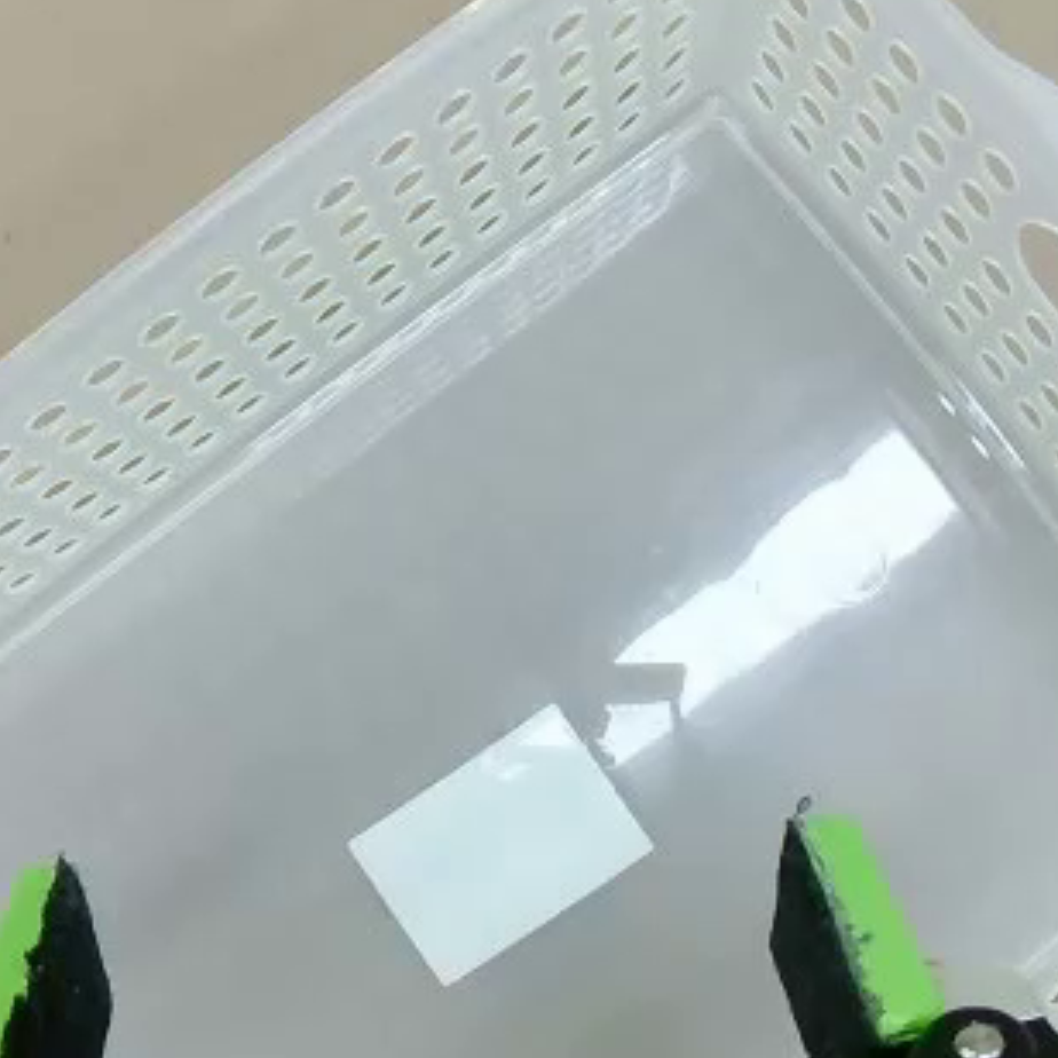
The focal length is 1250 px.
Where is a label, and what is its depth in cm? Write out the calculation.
Pixel: (492, 850)
Edge pixels: (397, 917), (604, 776)
Apparent size = √((604 − 397)² + (917 − 776)²) = 250 px
Physical size ≈ 5.0 cm
Distance = focal length × physical size ÷ apparent size = 1250 × 5.0 ÷ 250 = 25.0 cm
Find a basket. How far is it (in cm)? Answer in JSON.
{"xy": [324, 300], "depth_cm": 22.7}
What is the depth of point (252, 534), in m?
0.254
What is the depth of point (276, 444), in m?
0.256
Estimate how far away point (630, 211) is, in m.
0.251
